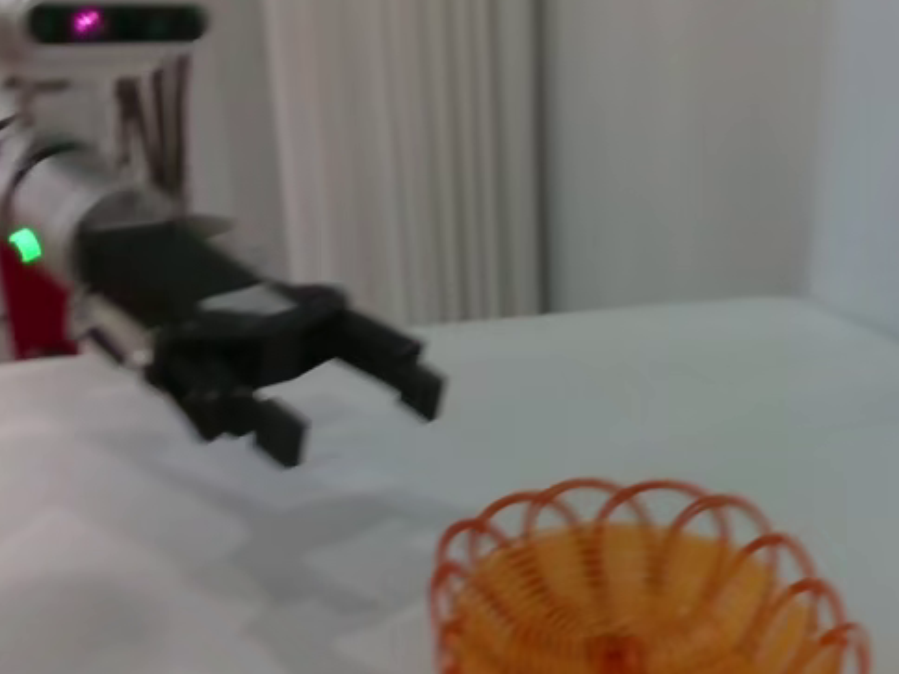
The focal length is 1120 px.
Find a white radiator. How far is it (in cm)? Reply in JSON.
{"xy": [403, 80], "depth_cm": 166.6}
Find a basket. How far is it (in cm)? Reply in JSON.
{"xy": [654, 661], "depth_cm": 37.3}
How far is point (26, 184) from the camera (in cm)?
44.7
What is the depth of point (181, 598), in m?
0.431
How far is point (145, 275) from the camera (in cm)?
42.2
